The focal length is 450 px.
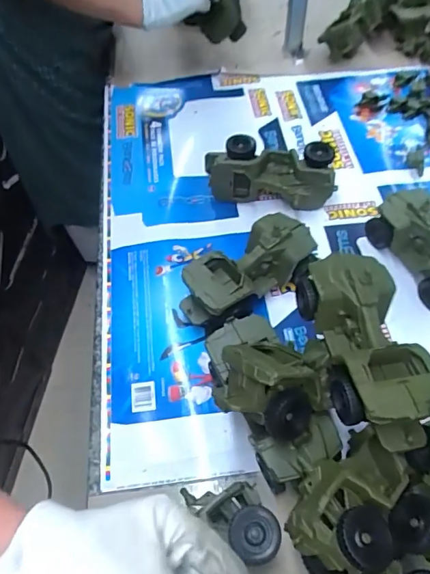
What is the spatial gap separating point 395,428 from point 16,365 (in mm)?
971

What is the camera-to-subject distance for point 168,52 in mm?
859

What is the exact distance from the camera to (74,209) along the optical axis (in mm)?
1157

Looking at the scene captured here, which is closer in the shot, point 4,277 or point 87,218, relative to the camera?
point 4,277

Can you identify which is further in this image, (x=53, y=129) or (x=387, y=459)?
(x=53, y=129)

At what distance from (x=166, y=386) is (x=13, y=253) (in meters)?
0.671

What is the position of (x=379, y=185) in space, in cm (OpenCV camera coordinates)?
(25.9, -16.0, 70.6)

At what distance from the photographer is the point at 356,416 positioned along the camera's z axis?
1.305ft

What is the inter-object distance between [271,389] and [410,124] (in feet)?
1.992

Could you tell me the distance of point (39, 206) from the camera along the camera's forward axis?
1.137 meters

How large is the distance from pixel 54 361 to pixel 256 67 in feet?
3.150

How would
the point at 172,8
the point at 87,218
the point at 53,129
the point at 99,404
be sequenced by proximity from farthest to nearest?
the point at 87,218 > the point at 53,129 > the point at 172,8 > the point at 99,404

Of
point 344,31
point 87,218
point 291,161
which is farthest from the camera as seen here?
point 87,218

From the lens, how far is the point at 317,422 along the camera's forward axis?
44.6cm

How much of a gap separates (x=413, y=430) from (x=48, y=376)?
1131mm

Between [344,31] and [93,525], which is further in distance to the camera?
[344,31]

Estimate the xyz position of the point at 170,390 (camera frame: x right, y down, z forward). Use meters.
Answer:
(-0.053, 0.123, 0.531)

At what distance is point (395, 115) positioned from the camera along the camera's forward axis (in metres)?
0.784

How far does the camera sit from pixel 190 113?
2.618 feet

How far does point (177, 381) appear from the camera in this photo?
537mm

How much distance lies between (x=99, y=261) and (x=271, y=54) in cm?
57.4

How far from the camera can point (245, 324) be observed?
504 mm

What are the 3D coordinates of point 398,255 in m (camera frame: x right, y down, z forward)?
(0.250, -0.043, 0.607)
